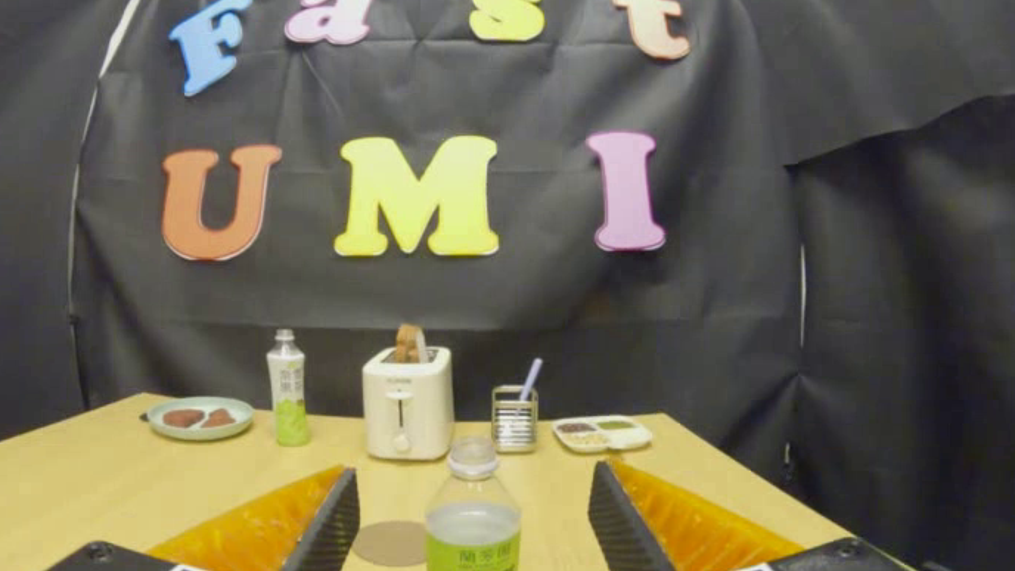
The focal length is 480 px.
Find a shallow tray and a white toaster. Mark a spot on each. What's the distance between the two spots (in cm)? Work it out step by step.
Shallow tray: at (602, 433), depth ≈ 69.0 cm
White toaster: at (409, 403), depth ≈ 61.2 cm
Gap in the image plane ≈ 29.7 cm
Depth gap = 69.0 − 61.2 = 7.8 cm
Distance = √(gap in the image plane² + depth gap²) = √(29.7² + 7.8²) = 30.7 cm
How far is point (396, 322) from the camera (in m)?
0.894
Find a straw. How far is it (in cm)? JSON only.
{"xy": [530, 381], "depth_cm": 73.1}
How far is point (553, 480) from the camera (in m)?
0.543
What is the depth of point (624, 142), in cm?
93.8
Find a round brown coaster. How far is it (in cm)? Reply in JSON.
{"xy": [390, 542], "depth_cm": 38.1}
